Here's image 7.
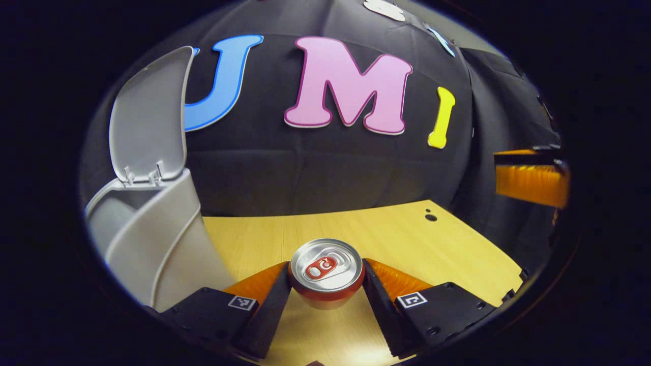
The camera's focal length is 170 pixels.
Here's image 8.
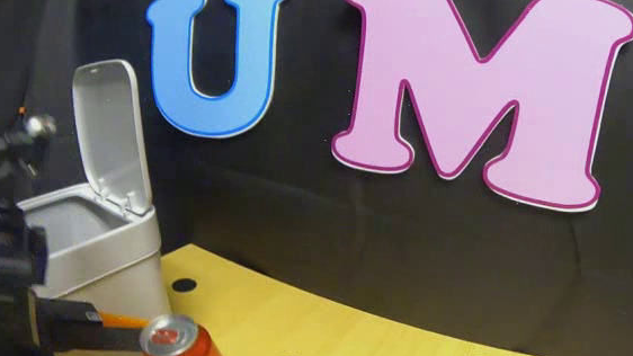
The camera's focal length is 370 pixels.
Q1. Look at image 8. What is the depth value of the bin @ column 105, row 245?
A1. 12.7 inches.

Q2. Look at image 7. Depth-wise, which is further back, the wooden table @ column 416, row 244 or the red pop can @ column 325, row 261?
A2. The wooden table.

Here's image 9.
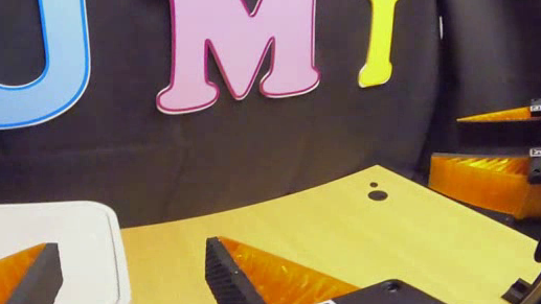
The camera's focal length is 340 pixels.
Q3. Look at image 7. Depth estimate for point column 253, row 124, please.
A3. 13.6 inches.

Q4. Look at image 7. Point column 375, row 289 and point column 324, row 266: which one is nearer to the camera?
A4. Point column 375, row 289.

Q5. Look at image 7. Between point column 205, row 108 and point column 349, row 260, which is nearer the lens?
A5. Point column 349, row 260.

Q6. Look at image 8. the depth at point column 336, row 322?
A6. 22.4 inches.

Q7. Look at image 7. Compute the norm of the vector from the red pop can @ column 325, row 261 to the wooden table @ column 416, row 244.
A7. 18.0 inches.

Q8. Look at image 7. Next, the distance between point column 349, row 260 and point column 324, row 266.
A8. 0.8 inches.

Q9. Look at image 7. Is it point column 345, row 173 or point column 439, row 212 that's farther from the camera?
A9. Point column 439, row 212.

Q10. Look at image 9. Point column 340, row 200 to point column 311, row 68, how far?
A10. 16.3 inches.

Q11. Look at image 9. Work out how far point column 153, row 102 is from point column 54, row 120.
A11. 7.1 inches.

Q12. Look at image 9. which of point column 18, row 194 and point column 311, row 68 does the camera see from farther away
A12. Point column 311, row 68.

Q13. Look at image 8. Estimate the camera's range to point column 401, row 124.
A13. 17.2 inches.

